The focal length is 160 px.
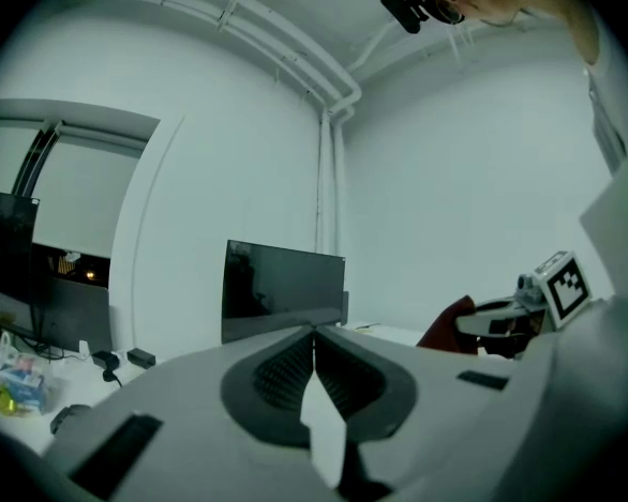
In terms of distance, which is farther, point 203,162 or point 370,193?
point 370,193

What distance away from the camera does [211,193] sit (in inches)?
26.81

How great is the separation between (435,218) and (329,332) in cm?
118.8

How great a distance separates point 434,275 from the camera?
0.897 meters

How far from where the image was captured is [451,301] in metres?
0.803

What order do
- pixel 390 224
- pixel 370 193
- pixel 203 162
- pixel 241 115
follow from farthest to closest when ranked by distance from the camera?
pixel 370 193, pixel 390 224, pixel 241 115, pixel 203 162

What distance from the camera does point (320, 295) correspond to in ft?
2.500

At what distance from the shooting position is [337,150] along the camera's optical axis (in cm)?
138.8

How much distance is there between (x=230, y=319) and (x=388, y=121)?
1.907 m

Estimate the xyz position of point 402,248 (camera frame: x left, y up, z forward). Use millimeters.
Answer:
(-625, 13, 1060)

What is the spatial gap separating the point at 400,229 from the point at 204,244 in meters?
1.208

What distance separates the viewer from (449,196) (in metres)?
0.867

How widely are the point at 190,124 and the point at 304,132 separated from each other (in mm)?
903

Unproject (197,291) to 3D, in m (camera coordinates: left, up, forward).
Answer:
(0.503, -0.179, 0.606)

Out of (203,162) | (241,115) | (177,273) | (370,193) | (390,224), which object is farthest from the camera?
(370,193)

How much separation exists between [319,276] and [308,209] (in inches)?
21.81

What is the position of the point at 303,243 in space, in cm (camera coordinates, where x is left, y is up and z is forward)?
(6.7, 4.9, 106.3)

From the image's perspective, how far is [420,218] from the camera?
995 millimetres

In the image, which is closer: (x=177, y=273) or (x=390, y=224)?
(x=177, y=273)

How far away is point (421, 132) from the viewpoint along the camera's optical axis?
99.5cm

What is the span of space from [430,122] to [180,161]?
5.774 ft

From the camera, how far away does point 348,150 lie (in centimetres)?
146.5

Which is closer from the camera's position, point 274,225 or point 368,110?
point 274,225
